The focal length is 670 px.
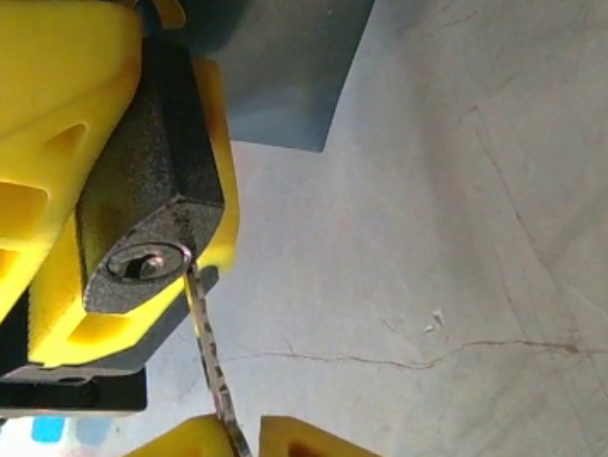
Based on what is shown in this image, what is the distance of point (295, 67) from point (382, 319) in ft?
0.232

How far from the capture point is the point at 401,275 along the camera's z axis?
16.9 cm

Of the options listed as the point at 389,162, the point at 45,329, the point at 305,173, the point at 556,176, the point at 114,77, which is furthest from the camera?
the point at 305,173

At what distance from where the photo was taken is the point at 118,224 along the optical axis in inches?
3.50

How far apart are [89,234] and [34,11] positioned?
0.107 feet

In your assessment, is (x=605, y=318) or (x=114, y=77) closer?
(x=114, y=77)

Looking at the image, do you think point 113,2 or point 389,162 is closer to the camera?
point 113,2

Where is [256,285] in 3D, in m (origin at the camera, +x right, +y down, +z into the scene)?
(-0.017, 0.020, 0.233)

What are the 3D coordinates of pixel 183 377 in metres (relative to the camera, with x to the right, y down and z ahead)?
(-0.050, 0.062, 0.276)

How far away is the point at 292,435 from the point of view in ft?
0.279

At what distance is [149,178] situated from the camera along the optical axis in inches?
3.41

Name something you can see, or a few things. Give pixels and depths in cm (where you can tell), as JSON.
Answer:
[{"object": "thin silvery key", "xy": [215, 365]}, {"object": "keyhole", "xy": [145, 260], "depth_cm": 9.3}, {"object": "padlock", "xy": [145, 195], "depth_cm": 8.6}]

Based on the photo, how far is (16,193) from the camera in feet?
0.300

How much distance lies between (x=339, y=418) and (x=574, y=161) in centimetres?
9.0

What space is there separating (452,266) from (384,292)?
0.024 metres

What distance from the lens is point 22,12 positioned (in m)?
0.089

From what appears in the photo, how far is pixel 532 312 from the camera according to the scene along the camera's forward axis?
134mm

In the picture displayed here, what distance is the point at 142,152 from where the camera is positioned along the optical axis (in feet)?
0.289
